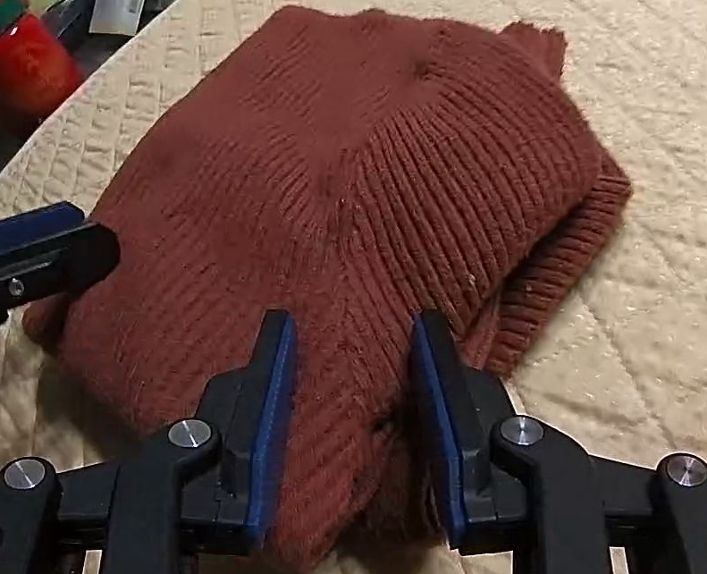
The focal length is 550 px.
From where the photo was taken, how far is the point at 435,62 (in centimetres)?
18.2

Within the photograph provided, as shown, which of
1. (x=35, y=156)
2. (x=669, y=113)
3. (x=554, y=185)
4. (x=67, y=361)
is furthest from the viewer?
(x=35, y=156)

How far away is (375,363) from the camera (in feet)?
0.414

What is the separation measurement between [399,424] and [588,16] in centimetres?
22.7

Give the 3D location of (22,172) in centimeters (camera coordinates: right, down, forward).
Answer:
(-24.3, -7.5, 34.6)

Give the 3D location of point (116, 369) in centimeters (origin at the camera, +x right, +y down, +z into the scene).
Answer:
(-6.7, 2.6, 14.7)

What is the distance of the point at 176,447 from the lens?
79 millimetres

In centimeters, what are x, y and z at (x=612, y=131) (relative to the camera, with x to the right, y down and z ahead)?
(10.1, -5.7, 19.1)

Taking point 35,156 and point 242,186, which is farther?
point 35,156

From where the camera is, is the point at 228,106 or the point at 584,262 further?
the point at 228,106

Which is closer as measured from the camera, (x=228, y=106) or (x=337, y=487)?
(x=337, y=487)

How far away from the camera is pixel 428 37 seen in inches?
7.83

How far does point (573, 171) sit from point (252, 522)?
0.118m

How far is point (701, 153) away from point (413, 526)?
16.1cm

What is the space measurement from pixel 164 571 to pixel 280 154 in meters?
0.138

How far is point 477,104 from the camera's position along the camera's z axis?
156 millimetres

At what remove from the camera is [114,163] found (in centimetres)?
30.2

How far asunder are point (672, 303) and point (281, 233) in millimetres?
118

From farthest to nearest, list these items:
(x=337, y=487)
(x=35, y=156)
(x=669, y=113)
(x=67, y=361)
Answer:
(x=35, y=156) > (x=669, y=113) > (x=67, y=361) > (x=337, y=487)

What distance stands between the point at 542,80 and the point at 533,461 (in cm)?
12.1

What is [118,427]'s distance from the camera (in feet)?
0.620

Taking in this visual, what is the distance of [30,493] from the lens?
0.215ft

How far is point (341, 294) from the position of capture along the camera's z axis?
0.448 feet
